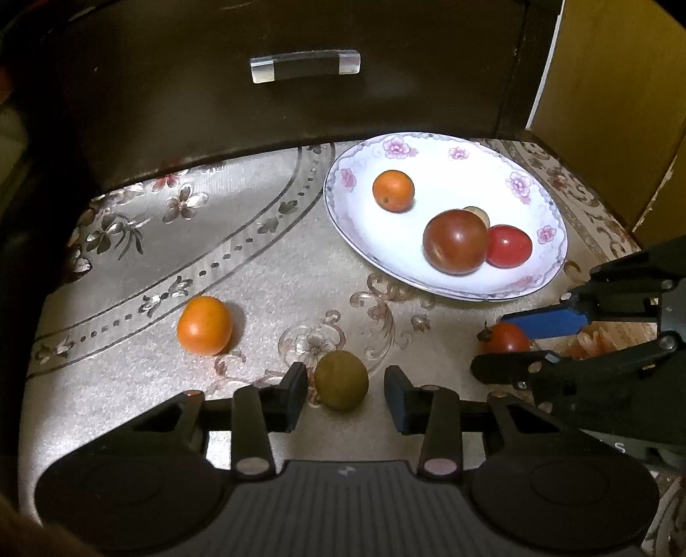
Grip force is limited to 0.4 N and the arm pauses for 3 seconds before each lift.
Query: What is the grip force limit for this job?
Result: The grip force is limited to 0.4 N.
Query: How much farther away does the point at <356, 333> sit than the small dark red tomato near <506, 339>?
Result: The gap is 2.7 cm.
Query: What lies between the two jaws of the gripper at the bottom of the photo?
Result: A round olive-brown fruit
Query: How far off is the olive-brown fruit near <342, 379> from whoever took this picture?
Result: It's roughly 14.7 cm from the lens.
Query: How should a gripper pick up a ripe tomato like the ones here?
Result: Close the jaws slowly and squeeze only lightly so the skin doesn't split.
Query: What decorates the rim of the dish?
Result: Pink and purple flowers
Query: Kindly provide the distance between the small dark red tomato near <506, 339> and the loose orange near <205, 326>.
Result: Roughly 15.9 cm in a straight line.
